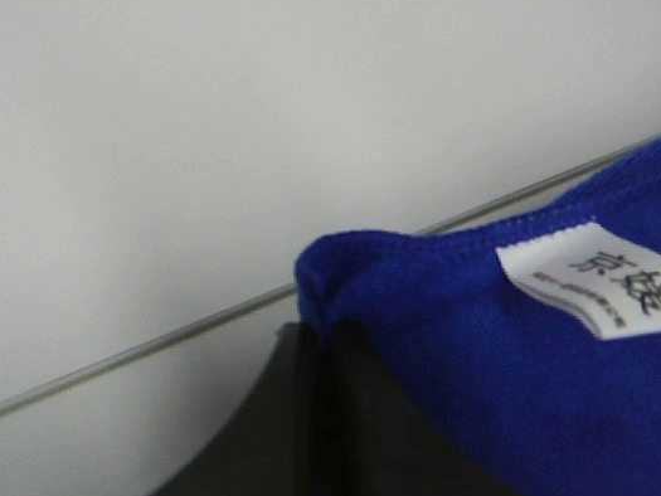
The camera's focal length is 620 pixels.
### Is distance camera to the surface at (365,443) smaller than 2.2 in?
Nope

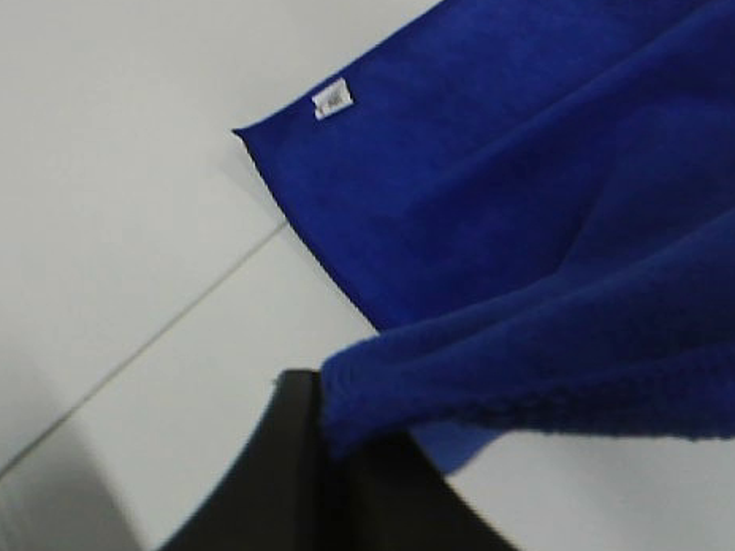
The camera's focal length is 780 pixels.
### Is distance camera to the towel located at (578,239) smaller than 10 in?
Nope

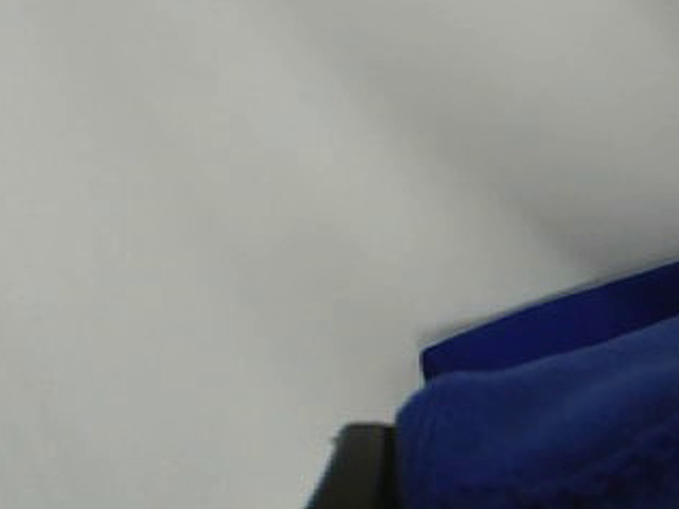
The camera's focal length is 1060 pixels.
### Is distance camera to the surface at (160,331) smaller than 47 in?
Yep

